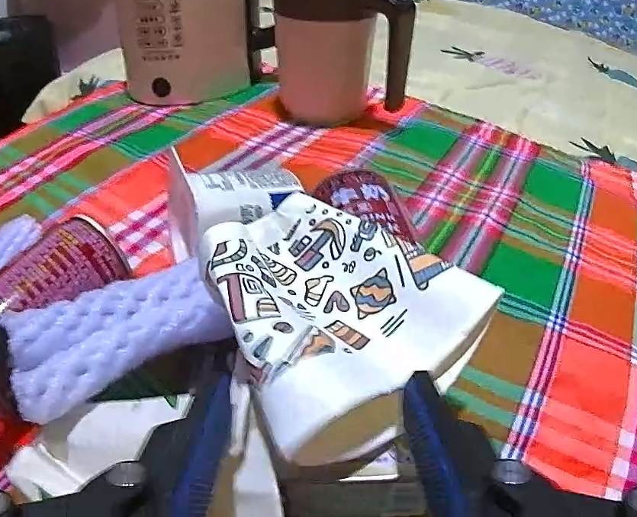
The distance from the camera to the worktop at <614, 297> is 23 cm.
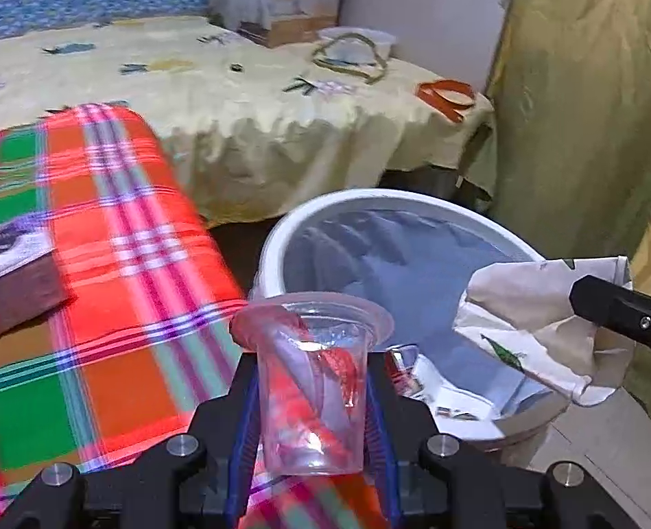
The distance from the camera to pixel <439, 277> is 38 cm.
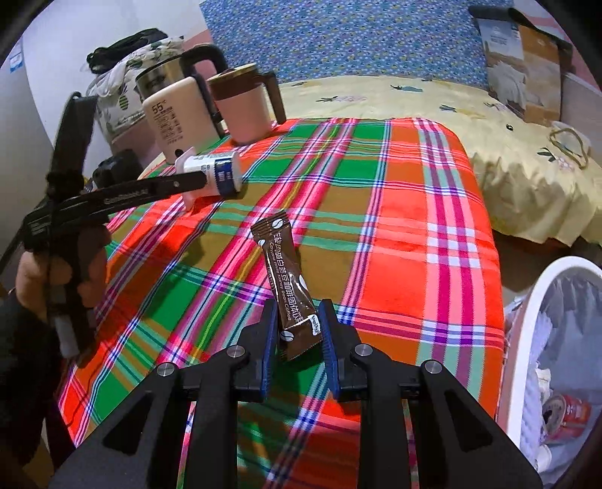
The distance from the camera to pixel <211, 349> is 13 cm.
